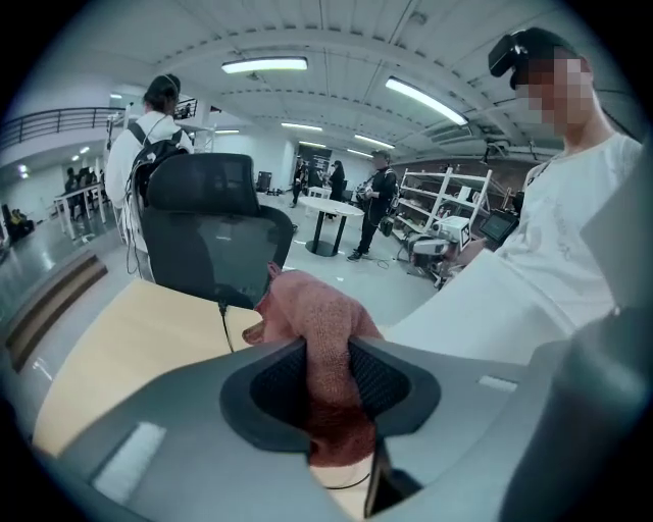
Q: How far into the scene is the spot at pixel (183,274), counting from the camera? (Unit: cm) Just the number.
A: 38.9
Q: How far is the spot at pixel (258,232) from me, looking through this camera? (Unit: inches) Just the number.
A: 16.6
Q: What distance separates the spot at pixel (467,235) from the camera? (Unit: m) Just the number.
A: 0.311
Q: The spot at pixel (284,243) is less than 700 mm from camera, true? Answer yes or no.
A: yes
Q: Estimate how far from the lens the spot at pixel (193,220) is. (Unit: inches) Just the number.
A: 14.3
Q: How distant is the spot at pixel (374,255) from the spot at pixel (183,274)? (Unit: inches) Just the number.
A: 111.0
